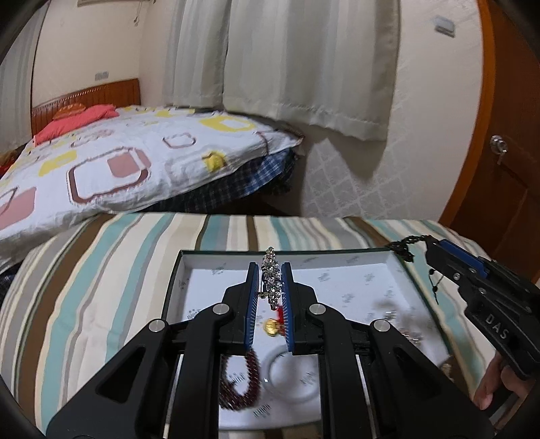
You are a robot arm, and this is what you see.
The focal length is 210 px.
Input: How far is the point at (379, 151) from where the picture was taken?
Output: 72.9 centimeters
